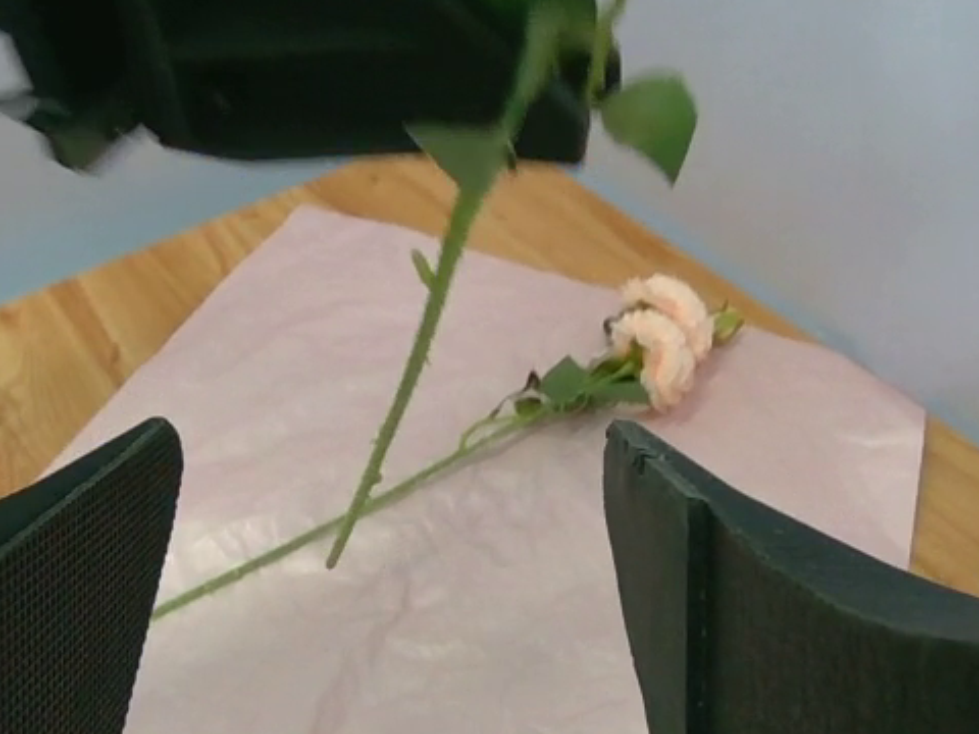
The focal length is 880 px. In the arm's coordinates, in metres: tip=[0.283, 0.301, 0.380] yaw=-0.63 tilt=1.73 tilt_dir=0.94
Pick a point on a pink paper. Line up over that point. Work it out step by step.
Pink paper: at (400, 688)
Going straight down, the gripper lands: below the image
Error right in the image ~ 0.002 m
Error up in the image ~ 0.136 m
Image right, in the arm's axes = (cos(yaw), sin(yaw)) = (cos(-0.63), sin(-0.63)) = (0.808, -0.589)
Image up, in the arm's axes = (-sin(yaw), cos(yaw)) = (0.589, 0.808)
Move = error right * image right + error up * image up = 0.002 * (0.808, -0.589) + 0.136 * (0.589, 0.808) = (0.082, 0.109) m
Goal = tip + move = (0.283, 0.301) + (0.082, 0.109) = (0.365, 0.410) m
Distance to move = sqrt(0.082**2 + 0.109**2) = 0.136 m
Lined up before moving (within 0.02 m)? 0.136 >= 0.02, so no
